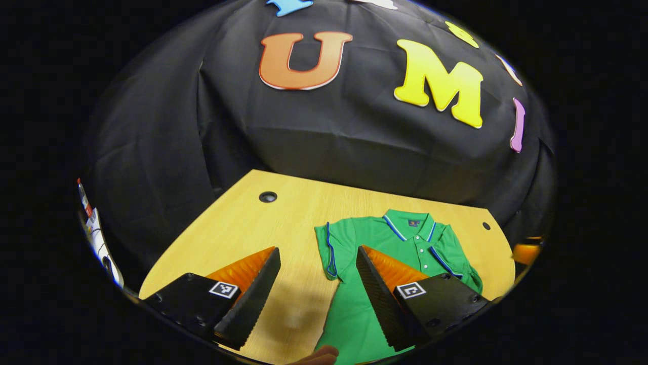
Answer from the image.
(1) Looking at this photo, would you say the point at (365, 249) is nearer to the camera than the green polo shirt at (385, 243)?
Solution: Yes.
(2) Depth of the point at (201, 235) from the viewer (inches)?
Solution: Close to 10.1 inches.
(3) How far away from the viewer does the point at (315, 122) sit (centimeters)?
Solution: The camera is 42.5 centimeters from the point at (315, 122).
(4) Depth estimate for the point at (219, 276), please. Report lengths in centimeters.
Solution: Maybe 8.1 centimeters.
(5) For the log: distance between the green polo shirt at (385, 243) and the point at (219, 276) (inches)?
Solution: Best guess: 12.5 inches.
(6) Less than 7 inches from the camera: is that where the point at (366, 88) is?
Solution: No.
